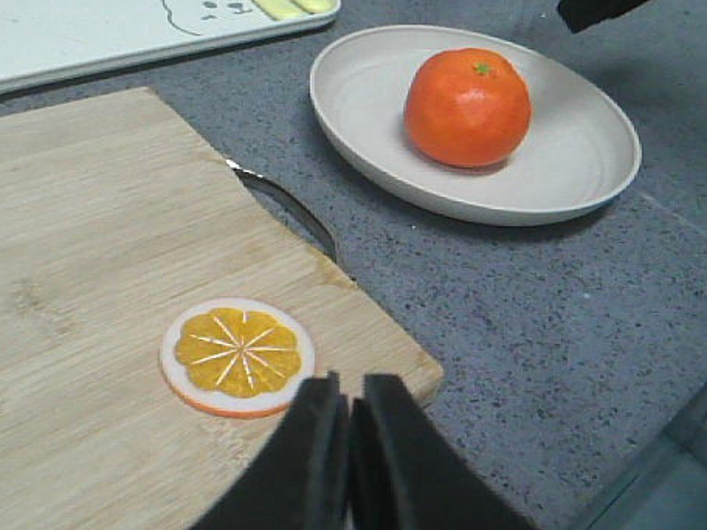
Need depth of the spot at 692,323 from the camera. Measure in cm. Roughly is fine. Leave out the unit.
38
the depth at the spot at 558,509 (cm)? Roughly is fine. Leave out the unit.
29
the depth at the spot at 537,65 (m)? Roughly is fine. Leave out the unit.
0.52
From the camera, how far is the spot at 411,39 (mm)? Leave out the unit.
518
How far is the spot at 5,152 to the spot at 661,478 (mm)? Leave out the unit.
1296
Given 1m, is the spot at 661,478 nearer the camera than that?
no
